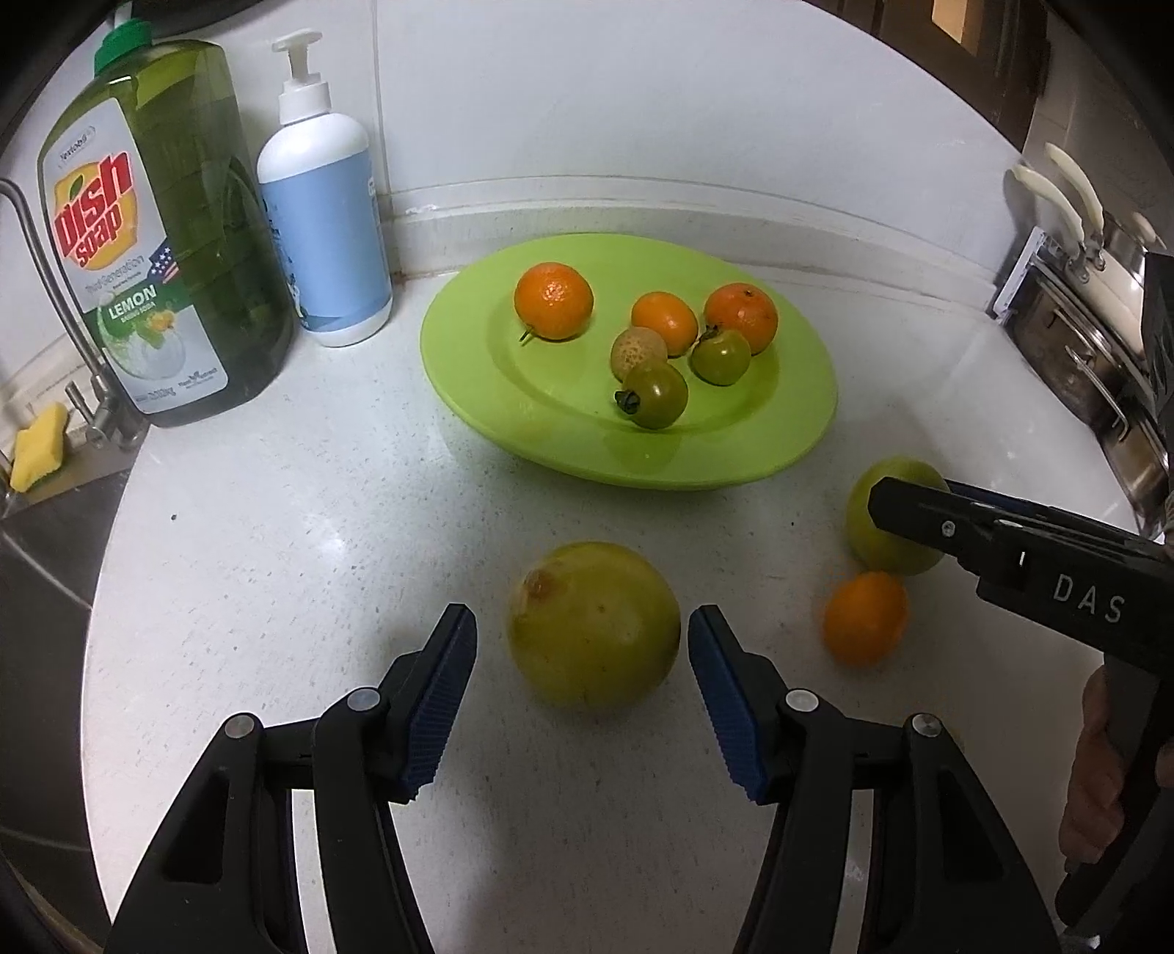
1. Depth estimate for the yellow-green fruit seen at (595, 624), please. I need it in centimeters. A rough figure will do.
Approximately 10 cm
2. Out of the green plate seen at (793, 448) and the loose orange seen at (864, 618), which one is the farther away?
The green plate
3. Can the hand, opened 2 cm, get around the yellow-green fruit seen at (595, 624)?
Nope
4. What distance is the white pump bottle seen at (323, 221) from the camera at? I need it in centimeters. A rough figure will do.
Approximately 16 cm
